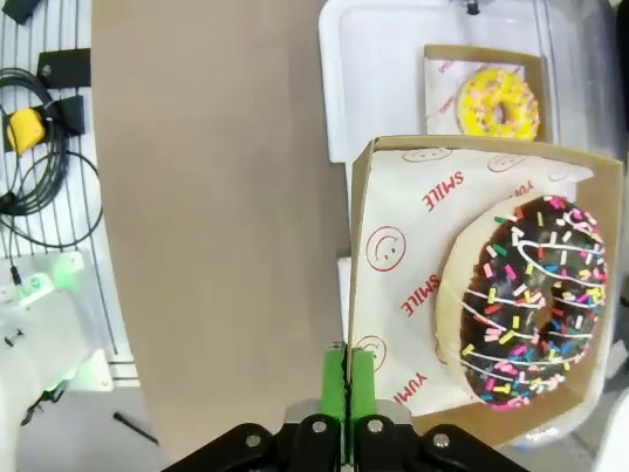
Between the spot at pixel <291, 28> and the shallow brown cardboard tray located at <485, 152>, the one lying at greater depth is the spot at pixel <291, 28>.
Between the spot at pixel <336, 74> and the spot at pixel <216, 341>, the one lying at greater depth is the spot at pixel <216, 341>.
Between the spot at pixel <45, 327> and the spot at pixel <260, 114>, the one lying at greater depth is the spot at pixel <45, 327>.
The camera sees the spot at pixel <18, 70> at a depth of 49 centimetres.
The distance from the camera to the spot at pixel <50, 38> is 51 centimetres.
